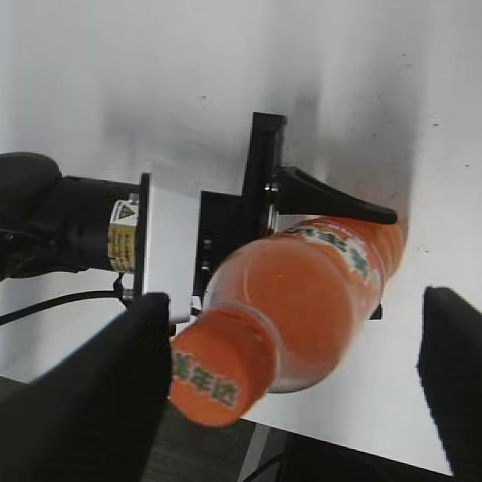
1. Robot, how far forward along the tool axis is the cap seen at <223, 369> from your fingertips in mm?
approx. 6 mm
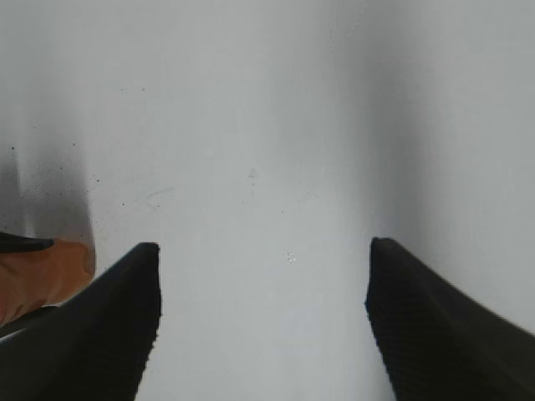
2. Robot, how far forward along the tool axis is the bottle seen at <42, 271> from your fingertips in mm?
approx. 198 mm
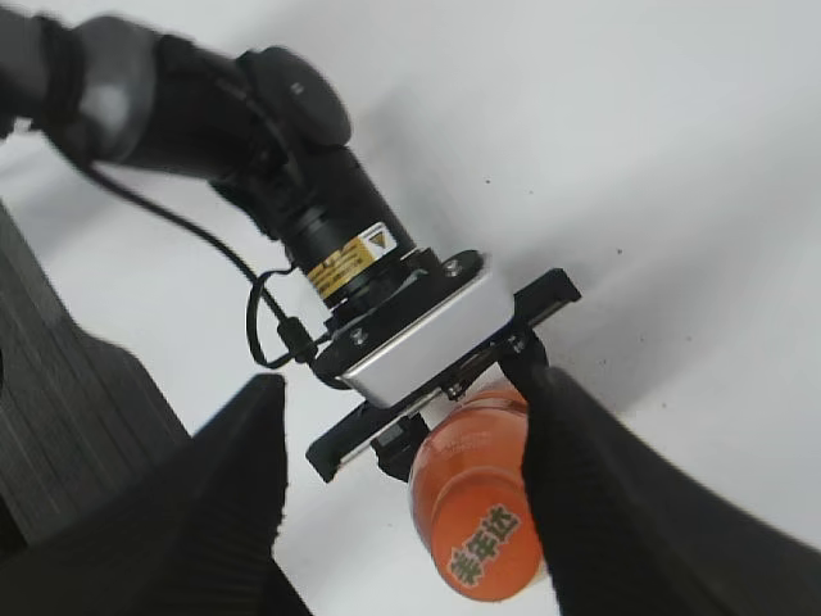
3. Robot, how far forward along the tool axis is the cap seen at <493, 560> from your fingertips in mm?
approx. 16 mm
